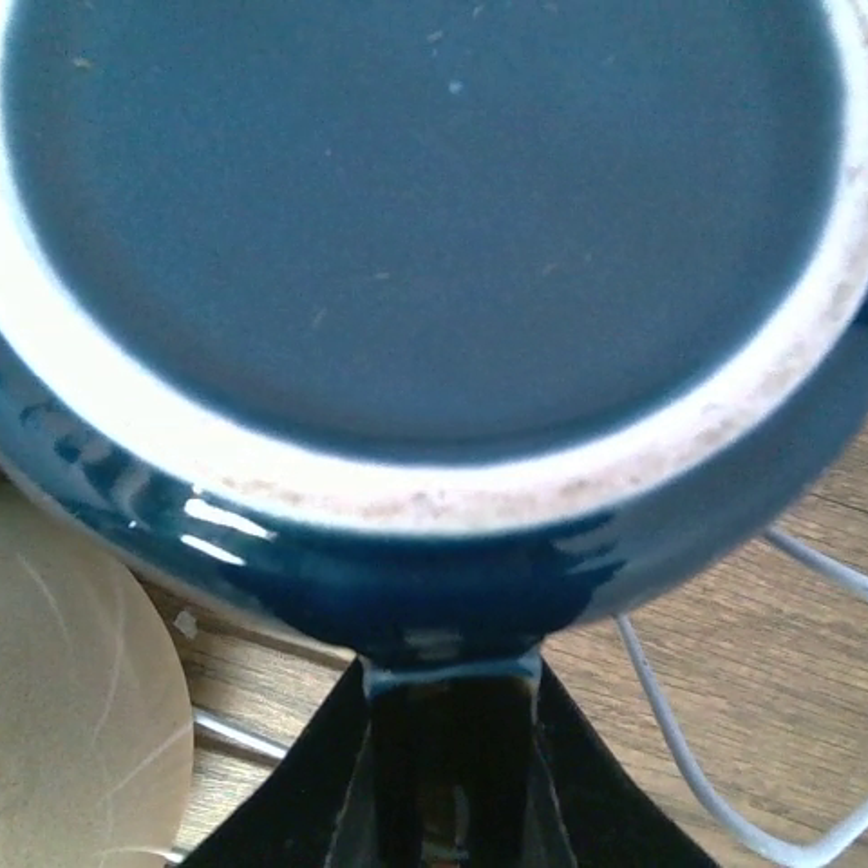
Prompt: How far off are the gripper fingertips from the small dark blue mug seen at 425,326 in centimetres?
Response: 5.6cm

